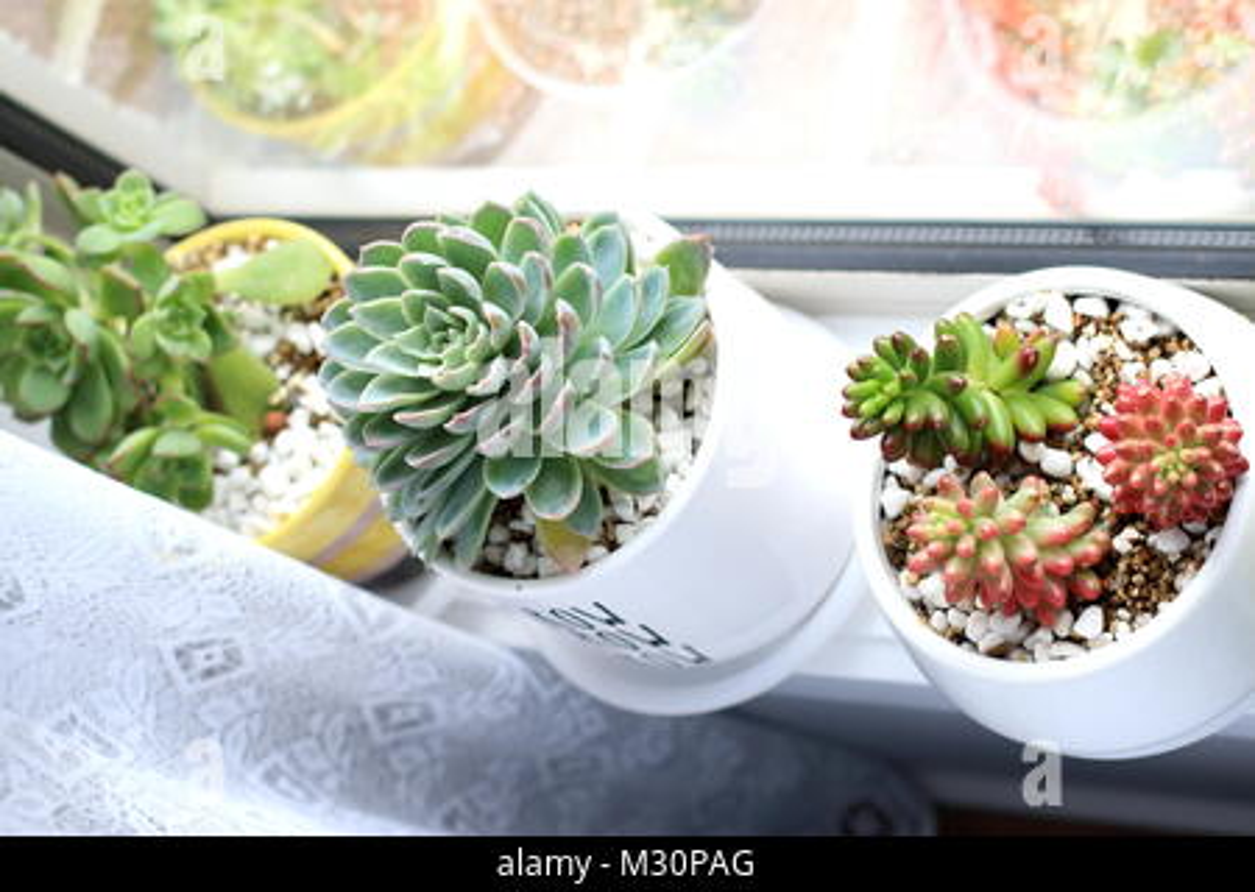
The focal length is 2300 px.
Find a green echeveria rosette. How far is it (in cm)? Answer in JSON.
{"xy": [511, 369], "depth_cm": 46.9}
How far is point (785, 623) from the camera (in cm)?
53.3
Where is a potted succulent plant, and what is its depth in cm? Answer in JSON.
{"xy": [589, 430], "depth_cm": 46.9}
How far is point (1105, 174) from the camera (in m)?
0.53
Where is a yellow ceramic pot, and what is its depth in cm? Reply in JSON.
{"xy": [347, 489], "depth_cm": 55.7}
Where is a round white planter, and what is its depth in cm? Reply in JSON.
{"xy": [720, 508], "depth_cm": 48.9}
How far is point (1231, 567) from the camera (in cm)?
43.7
